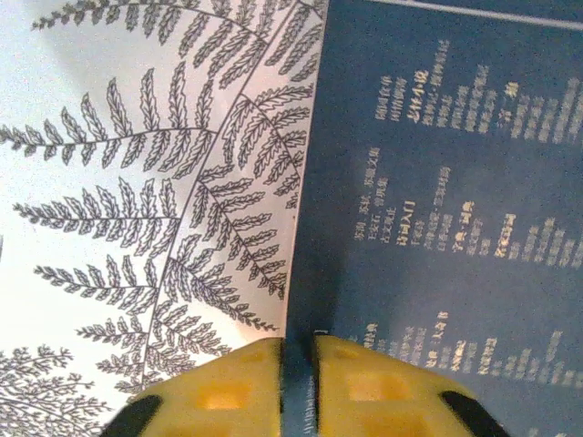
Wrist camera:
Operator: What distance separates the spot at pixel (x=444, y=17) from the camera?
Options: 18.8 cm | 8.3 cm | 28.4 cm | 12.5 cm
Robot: 8.3 cm
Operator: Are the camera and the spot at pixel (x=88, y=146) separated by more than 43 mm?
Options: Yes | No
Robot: Yes
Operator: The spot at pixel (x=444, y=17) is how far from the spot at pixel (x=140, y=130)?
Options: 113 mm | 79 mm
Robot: 79 mm
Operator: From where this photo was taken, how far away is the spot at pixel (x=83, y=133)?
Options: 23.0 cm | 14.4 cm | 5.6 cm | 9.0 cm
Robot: 9.0 cm
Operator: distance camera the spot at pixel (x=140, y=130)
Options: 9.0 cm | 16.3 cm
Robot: 9.0 cm
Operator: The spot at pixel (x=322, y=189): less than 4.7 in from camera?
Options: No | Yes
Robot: Yes
